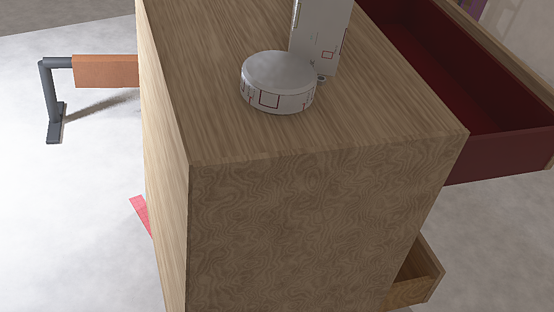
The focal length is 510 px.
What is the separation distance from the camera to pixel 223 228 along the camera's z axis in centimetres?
56.0

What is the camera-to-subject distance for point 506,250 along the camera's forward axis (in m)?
2.087

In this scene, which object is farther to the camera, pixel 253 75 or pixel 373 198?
pixel 373 198

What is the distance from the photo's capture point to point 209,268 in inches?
23.78

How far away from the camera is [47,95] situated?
1224 millimetres

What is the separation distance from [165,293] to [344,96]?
0.536 m

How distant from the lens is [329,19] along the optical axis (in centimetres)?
57.8

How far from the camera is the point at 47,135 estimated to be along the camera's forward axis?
124.7 centimetres

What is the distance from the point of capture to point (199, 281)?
2.023 feet

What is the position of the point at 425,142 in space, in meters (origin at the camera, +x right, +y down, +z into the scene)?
(0.167, -0.015, 0.568)

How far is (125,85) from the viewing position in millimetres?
1246

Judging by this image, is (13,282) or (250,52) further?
(13,282)

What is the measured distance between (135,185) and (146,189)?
0.367 feet

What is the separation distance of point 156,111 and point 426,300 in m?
0.582

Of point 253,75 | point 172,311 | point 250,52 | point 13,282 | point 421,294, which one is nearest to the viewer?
point 253,75

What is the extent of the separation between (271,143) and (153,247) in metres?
0.634

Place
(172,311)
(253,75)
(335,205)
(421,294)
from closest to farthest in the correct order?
(253,75) → (335,205) → (172,311) → (421,294)

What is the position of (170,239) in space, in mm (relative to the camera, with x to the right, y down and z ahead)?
(-153, 119, 728)

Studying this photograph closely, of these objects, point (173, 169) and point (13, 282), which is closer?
point (173, 169)

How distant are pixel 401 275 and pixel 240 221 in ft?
1.648

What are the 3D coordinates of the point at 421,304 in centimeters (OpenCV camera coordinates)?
(52.3, 53.9, 183.9)

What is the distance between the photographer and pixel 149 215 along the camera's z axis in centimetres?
108.9

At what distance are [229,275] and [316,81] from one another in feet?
0.858
